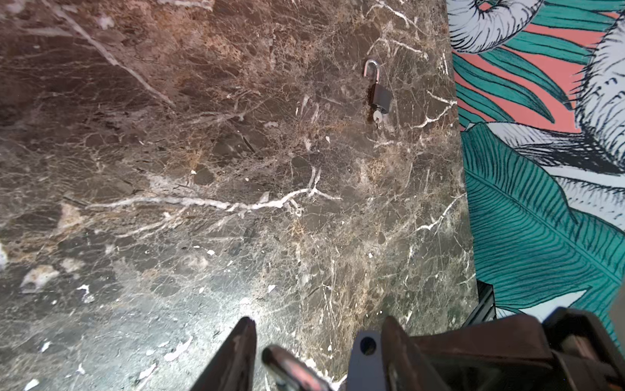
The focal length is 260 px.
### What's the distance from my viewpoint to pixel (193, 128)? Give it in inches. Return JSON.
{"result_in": 8.4}

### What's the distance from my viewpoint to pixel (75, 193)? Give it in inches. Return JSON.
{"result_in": 6.7}

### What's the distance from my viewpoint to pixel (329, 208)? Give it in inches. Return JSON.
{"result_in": 11.9}

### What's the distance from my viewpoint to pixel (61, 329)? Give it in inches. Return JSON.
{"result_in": 6.7}

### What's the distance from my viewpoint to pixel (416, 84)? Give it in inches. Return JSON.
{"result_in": 16.3}

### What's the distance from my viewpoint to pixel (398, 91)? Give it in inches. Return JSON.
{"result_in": 15.2}

